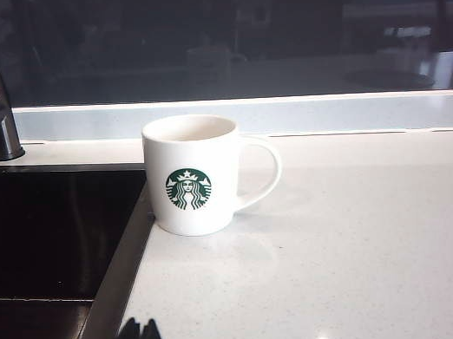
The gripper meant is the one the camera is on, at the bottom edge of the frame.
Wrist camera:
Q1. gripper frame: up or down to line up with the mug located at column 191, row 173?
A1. Shift down.

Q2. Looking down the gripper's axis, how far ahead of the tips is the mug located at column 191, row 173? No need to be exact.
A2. 0.21 m more.

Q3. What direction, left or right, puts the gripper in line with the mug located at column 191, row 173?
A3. Easy: right.

